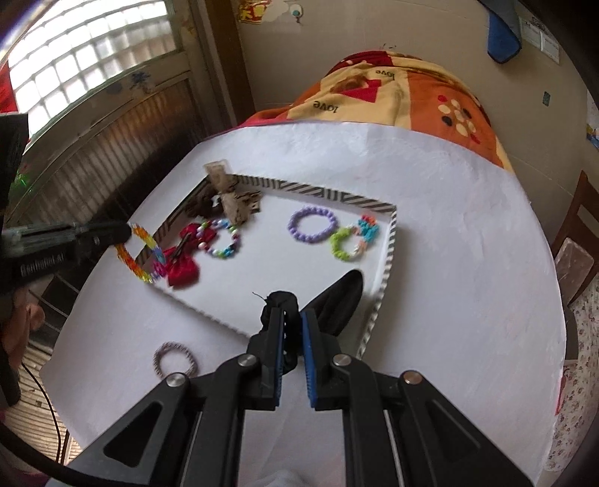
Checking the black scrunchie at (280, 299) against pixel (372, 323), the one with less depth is the black scrunchie at (280, 299).
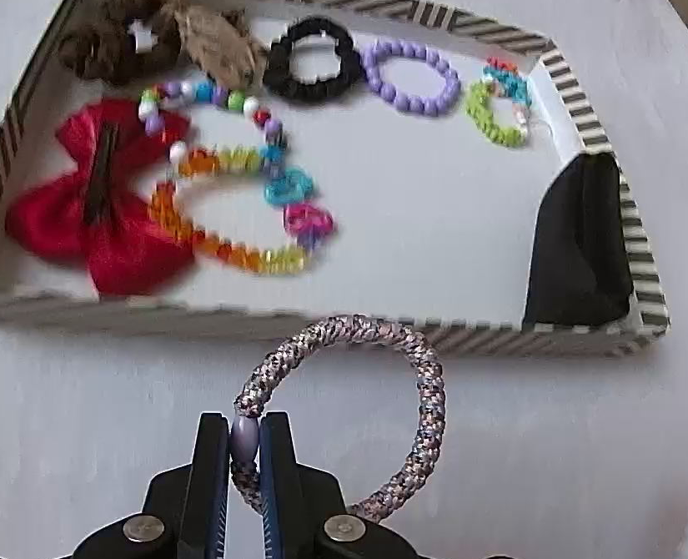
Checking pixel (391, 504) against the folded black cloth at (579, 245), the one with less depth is pixel (391, 504).
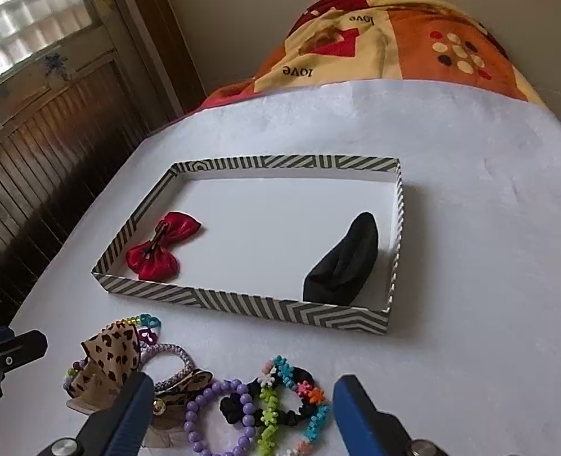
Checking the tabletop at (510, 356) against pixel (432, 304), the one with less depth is the tabletop at (510, 356).
